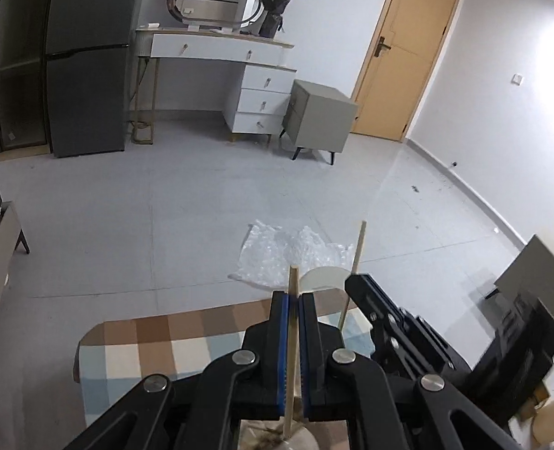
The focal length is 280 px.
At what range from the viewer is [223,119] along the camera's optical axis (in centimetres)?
209.5

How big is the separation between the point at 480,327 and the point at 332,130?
145.7 cm

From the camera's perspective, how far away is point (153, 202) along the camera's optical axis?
1.217 meters

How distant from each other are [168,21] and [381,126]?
224.5 centimetres

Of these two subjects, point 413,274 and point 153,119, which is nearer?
point 413,274

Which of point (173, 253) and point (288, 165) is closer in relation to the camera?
point (173, 253)

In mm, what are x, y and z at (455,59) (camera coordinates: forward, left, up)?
(2165, -1818, 1742)

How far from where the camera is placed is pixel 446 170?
2523 mm

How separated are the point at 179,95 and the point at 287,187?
1117mm

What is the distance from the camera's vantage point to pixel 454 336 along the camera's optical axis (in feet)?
3.269

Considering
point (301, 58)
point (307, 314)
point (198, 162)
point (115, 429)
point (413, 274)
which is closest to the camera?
point (115, 429)

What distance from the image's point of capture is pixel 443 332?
100.5cm

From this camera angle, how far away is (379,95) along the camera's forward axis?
2.440 meters

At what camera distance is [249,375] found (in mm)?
73

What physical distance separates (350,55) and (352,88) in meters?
0.320

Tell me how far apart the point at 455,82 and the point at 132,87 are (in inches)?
114.49

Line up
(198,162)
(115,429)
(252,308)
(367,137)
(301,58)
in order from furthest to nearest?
(367,137)
(301,58)
(198,162)
(252,308)
(115,429)

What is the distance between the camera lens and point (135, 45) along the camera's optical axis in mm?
1164

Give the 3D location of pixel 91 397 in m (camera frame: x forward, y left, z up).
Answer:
(0.309, 0.292, -0.261)

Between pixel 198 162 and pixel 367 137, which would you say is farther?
pixel 367 137

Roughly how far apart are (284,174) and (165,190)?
71.5 centimetres

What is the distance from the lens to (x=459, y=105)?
2.262 metres

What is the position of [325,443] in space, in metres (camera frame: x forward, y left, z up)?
(0.260, -0.054, -0.256)
